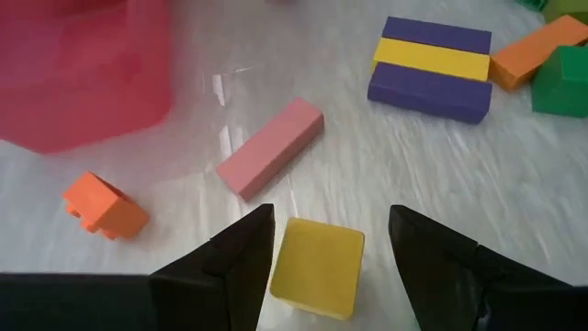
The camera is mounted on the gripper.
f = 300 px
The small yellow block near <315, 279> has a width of 1.1 inches.
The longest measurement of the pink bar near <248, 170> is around 3.0 inches.
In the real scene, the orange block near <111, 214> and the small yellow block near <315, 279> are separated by 5.0 inches, point to point.
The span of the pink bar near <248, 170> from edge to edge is 1.0 inches.
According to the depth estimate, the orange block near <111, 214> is 6.5 inches from the camera.
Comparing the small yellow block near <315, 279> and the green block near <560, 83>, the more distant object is the green block.
